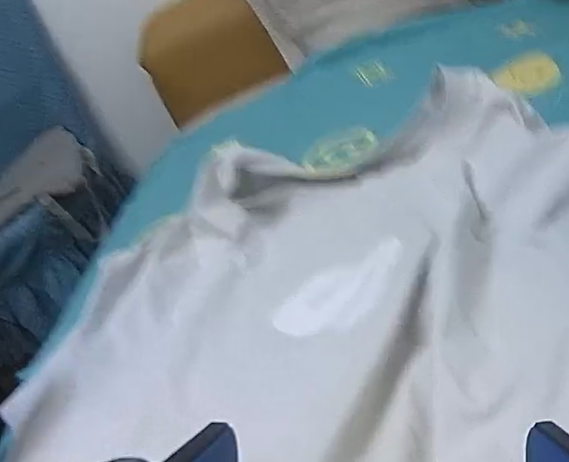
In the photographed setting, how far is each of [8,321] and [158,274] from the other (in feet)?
2.027

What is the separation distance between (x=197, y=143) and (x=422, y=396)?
0.655 m

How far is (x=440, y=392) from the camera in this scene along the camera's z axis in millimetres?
271

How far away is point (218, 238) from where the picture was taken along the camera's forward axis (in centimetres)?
54.6

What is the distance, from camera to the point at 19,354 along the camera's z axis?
106.5cm

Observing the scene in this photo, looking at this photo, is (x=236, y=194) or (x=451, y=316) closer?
(x=451, y=316)

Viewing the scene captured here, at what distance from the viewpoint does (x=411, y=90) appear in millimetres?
675

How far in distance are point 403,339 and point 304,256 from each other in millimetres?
148

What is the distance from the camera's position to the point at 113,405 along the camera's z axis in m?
0.411

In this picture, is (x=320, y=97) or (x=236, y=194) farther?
(x=320, y=97)

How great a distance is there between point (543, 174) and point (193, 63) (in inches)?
31.37

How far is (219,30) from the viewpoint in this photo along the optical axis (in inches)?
40.69

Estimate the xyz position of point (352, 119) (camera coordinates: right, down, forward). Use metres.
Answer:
(0.071, -0.120, 0.671)

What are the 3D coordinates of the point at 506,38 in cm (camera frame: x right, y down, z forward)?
(25.3, -23.0, 69.1)

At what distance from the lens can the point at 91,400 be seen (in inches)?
17.05

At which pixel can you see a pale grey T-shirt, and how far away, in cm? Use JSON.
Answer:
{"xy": [415, 309], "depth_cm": 33.5}

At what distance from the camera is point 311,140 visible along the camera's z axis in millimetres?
675

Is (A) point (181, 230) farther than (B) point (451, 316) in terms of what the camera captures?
Yes
